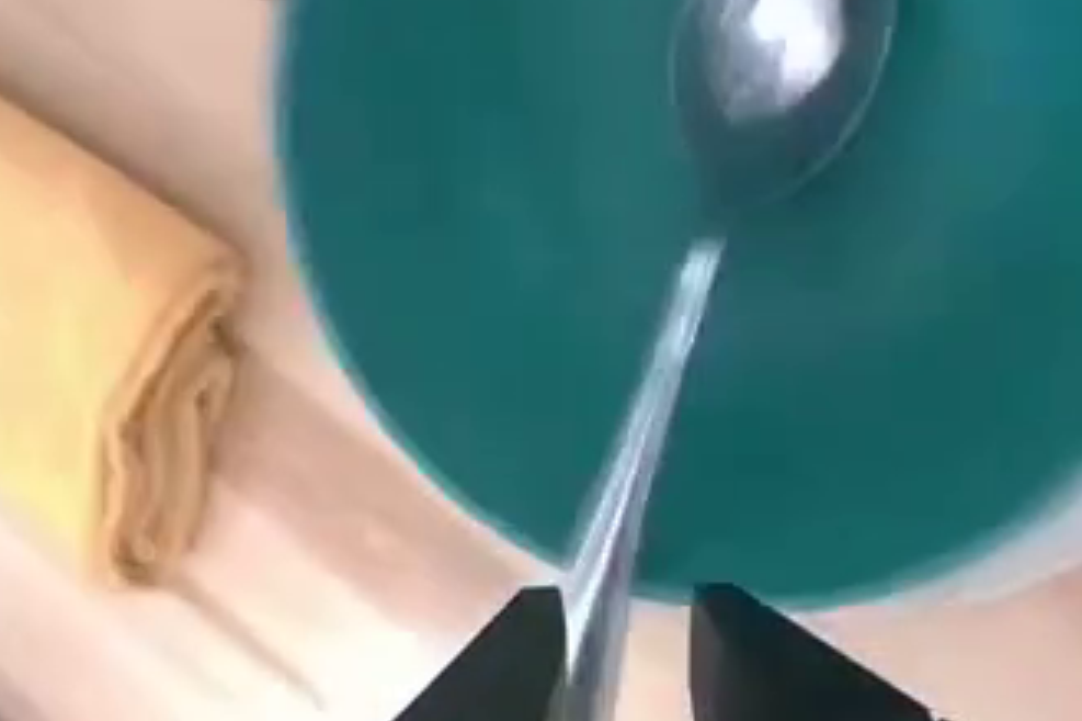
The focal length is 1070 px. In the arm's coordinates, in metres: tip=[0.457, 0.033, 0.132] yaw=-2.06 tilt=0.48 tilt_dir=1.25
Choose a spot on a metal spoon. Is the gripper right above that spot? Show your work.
Metal spoon: at (787, 8)
Going straight down, the gripper lands at: (848, 332)
Gap right in the picture ≈ -0.021 m
Gap up in the picture ≈ 0.052 m
Picture right, in the arm's axes = (cos(yaw), sin(yaw)) = (cos(-2.06), sin(-2.06)) = (-0.470, -0.883)
Picture up, in the arm's axes = (-sin(yaw), cos(yaw)) = (0.883, -0.470)
Move = gap right × picture right + gap up × picture up = -0.021 × (-0.470, -0.883) + 0.052 × (0.883, -0.470) = (0.056, -0.006) m
New position = tip + move = (0.457, 0.033) + (0.056, -0.006) = (0.513, 0.027) m
Length of the move = √(0.056² + (-0.006)²) = 0.056 m
Lined up (within 0.02 m)? 0.056 ≥ 0.02, so no
